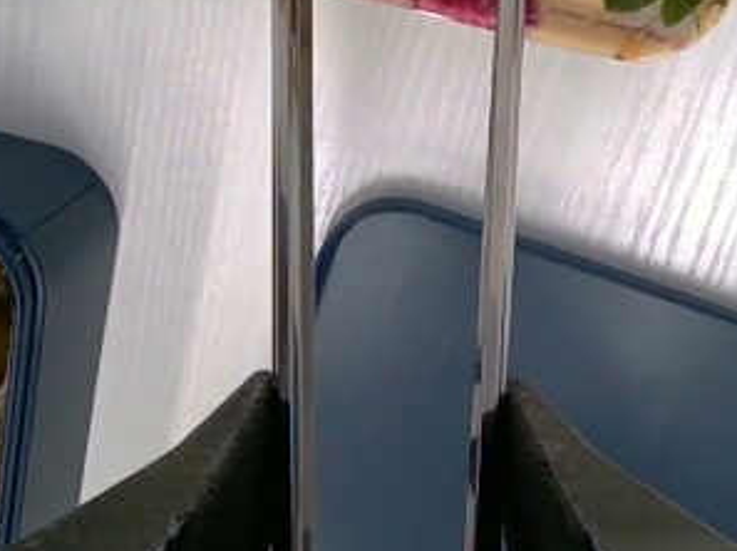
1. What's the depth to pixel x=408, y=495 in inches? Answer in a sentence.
I'd estimate 11.6 inches.
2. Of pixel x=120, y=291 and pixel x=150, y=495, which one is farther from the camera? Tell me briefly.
Pixel x=120, y=291, I'd say.
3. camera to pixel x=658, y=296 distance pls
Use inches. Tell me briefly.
Close to 10.4 inches.
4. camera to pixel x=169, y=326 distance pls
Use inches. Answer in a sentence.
It's roughly 11.1 inches from the lens.
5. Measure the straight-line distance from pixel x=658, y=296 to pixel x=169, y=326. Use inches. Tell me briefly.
About 5.4 inches, straight-line.
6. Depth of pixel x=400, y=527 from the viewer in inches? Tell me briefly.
Estimated at 11.7 inches.
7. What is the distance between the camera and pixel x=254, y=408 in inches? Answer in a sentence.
It's about 5.0 inches away.
